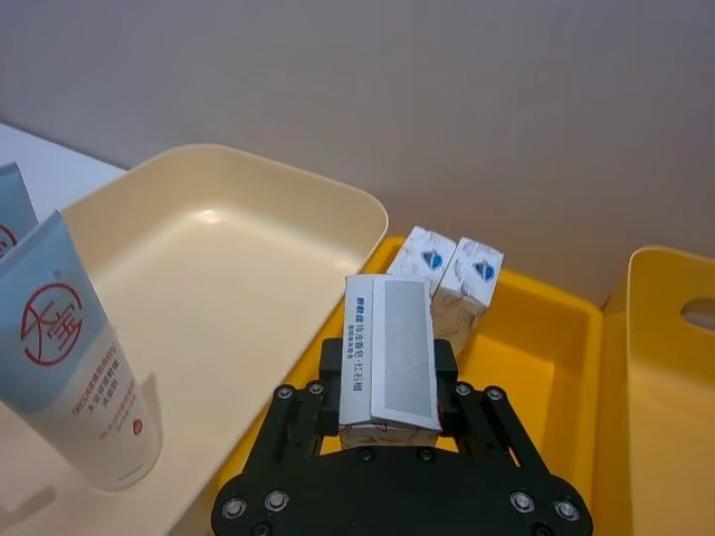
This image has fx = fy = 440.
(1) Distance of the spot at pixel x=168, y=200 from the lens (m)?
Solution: The z-distance from the camera to the spot at pixel x=168, y=200 is 0.452 metres.
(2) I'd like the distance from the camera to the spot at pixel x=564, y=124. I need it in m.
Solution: The distance from the camera to the spot at pixel x=564, y=124 is 0.303 metres.
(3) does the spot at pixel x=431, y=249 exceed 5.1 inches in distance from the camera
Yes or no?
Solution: Yes.
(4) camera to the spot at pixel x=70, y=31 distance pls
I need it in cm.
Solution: Looking through the camera, the spot at pixel x=70, y=31 is about 45.1 centimetres away.
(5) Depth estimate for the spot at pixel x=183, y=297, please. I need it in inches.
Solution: The distance between the lens and the spot at pixel x=183, y=297 is 15.8 inches.
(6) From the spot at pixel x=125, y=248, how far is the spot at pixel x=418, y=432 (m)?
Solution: distance from the spot at pixel x=125, y=248 to the spot at pixel x=418, y=432 is roughly 0.380 metres
